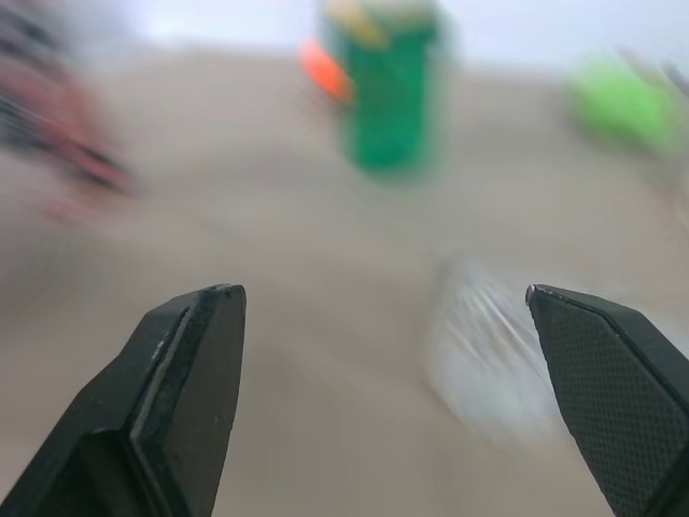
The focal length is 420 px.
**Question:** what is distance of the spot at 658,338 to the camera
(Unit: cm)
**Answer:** 6.9 cm

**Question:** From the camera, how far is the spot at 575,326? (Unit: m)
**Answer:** 0.082 m

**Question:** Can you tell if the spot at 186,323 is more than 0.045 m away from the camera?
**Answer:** yes

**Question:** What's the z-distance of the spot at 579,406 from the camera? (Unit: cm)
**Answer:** 8.0 cm

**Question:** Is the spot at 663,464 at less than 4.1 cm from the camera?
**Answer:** no

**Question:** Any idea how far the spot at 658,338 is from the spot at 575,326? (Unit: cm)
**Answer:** 1.5 cm

